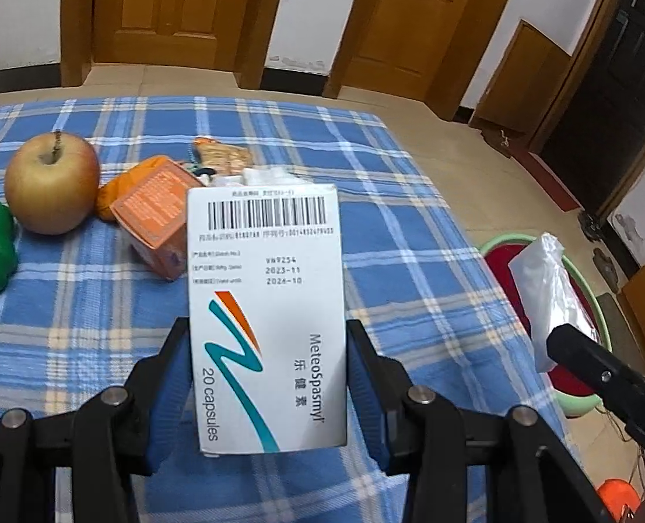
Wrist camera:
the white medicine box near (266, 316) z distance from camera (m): 0.108
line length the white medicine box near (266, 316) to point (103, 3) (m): 1.936
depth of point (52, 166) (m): 0.164
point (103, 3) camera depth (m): 1.160
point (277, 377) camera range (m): 0.107
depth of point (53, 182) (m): 0.163
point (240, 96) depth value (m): 1.524
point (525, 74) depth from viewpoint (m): 1.986
